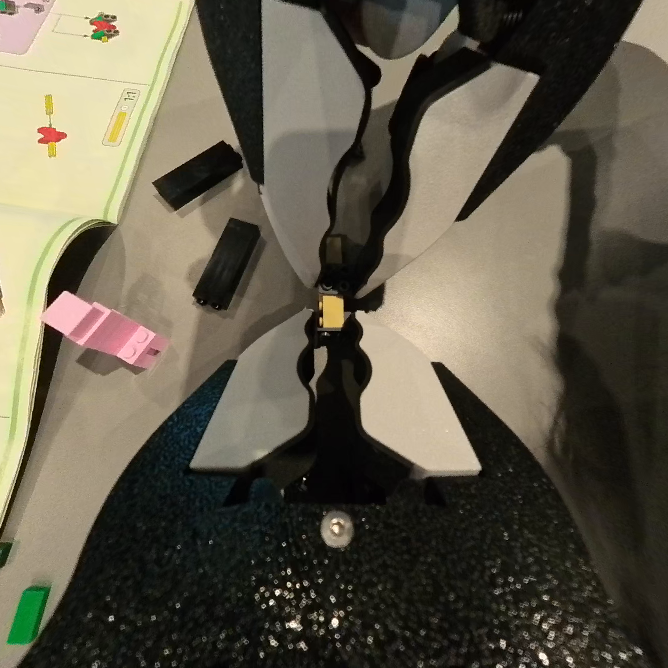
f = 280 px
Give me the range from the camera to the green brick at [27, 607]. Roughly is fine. The distance from the camera to the green brick at [27, 607] is 4 inches.
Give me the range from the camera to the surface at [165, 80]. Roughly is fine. The distance from the camera to the surface at [165, 80] is 7 inches.
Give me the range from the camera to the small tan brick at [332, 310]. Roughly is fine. The distance from the camera to the small tan brick at [332, 310] is 5 inches.
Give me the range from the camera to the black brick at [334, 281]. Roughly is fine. The distance from the camera to the black brick at [334, 281] is 5 inches.
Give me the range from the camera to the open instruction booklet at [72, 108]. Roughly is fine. The distance from the camera to the open instruction booklet at [72, 108] is 7 inches.
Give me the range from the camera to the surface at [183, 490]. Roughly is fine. The distance from the camera to the surface at [183, 490] is 2 inches.
